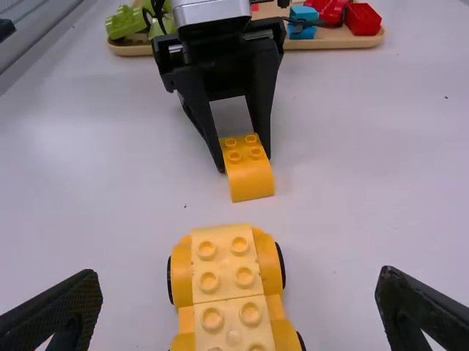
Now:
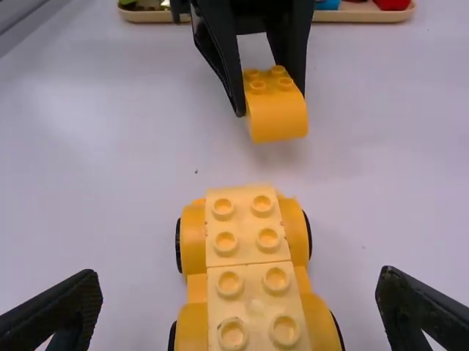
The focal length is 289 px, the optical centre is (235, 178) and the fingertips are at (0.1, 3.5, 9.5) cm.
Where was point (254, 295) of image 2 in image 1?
[232, 327]
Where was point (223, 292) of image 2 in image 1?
[206, 326]
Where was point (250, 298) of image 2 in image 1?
[229, 330]
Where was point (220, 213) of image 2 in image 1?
[203, 254]
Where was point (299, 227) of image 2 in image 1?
[272, 260]
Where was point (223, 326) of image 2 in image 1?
out of view
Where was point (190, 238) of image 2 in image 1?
[179, 274]
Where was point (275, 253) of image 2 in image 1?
[250, 288]
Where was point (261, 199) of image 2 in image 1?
[238, 240]
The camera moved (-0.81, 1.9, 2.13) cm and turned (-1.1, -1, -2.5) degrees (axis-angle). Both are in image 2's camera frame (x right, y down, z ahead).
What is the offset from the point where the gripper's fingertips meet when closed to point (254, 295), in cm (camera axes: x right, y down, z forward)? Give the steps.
Same point in image 1: (232, 327)
Lens distortion: small
Corrected for the turn = (232, 327) rotated by (1.1, 1, 2.5) degrees = (231, 320)
Shift in y = 320 − 295 = 25 px
Pixels from centre = 320 − 178 = 142 px
Depth = (focal length × move down − pixels from centre × move ahead) ÷ shift = (289 × 1.9 − 142 × 2.13) ÷ 25 = (549.1 − 302.46) ÷ 25 = 246.64 ÷ 25 = 9.9 cm
Right of the camera = (x − centre x) × depth ÷ focal length = (254 − 235) × 9.9 ÷ 289 = 0.7 cm
Down from the camera = (y − centre y) × depth ÷ focal length = (295 − 178) × 9.9 ÷ 289 = 4.0 cm
Offset = (right, down, depth) − fingertips = (0.7, 4.0, 9.9) − (0.1, 3.5, 9.5) = (0.6, 0.5, 0.4) cm
Between the fingers? yes
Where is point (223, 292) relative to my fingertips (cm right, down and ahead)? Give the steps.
Same point in image 1: (206, 326)
Lens distortion: small
Corrected for the turn = (206, 326) rotated by (1.1, 1, 2.5) degrees = (205, 318)
Shift in y = 318 − 292 = 26 px
Pixels from centre = 318 − 178 = 140 px
Depth = (focal length × move down − pixels from centre × move ahead) ÷ shift = (289 × 1.9 − 140 × 2.13) ÷ 26 = (549.1 − 298.2) ÷ 26 = 250.9 ÷ 26 = 9.7 cm
Right of the camera = (x − centre x) × depth ÷ focal length = (223 − 235) × 9.7 ÷ 289 = -0.4 cm
Down from the camera = (y − centre y) × depth ÷ focal length = (292 − 178) × 9.7 ÷ 289 = 3.8 cm
Offset = (right, down, depth) − fingertips = (-0.4, 3.8, 9.7) − (0.1, 3.5, 9.5) = (-0.5, 0.3, 0.2) cm
Between the fingers? yes
